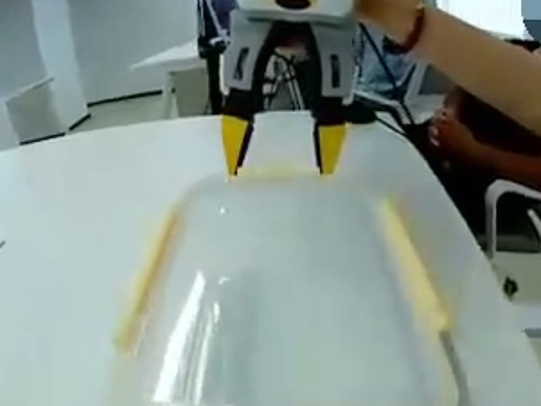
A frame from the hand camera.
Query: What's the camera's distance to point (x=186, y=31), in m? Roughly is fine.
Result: 4.13 m
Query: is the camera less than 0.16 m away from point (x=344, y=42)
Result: no
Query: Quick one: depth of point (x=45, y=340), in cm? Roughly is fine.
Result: 27 cm
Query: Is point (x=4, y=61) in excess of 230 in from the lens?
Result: no
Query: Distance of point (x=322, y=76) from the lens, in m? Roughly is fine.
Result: 0.27 m
